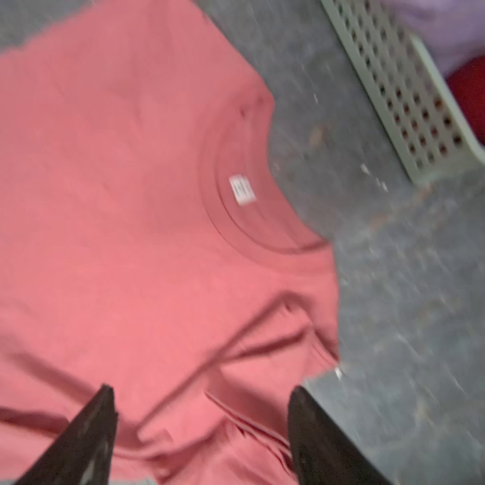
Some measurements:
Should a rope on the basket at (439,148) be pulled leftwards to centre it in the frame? Yes.
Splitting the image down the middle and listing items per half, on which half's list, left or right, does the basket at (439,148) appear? Right.
